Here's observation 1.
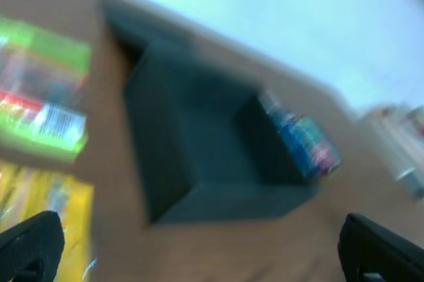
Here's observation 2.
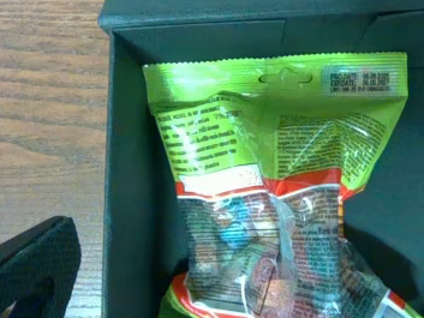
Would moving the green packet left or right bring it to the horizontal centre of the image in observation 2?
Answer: Left.
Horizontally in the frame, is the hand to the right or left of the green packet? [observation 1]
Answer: Right.
